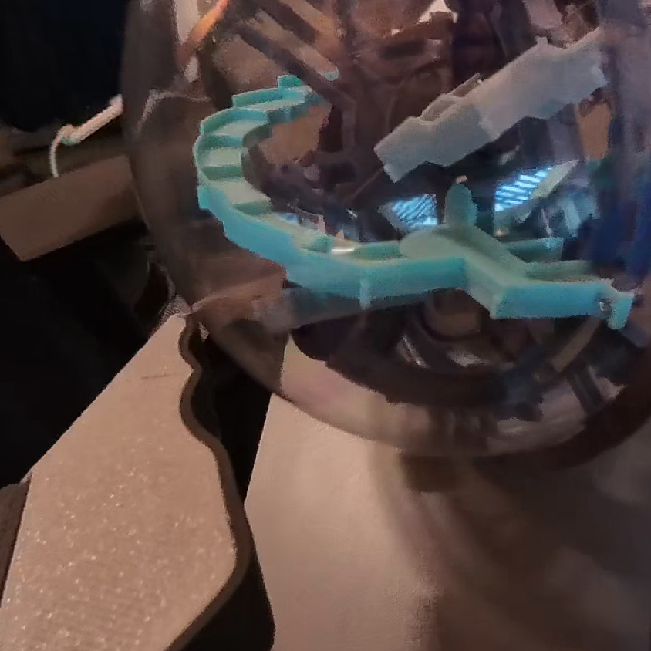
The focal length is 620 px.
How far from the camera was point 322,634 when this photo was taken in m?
0.181

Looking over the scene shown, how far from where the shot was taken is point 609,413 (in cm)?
10.6

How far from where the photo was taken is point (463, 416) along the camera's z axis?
4.67 inches

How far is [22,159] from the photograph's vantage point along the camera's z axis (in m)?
2.237

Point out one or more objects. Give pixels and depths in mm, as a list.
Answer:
- teal track (412, 256): 103 mm

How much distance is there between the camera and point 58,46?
41.0cm

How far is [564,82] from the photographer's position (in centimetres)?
9.3

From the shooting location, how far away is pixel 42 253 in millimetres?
500

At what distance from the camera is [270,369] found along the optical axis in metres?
0.134
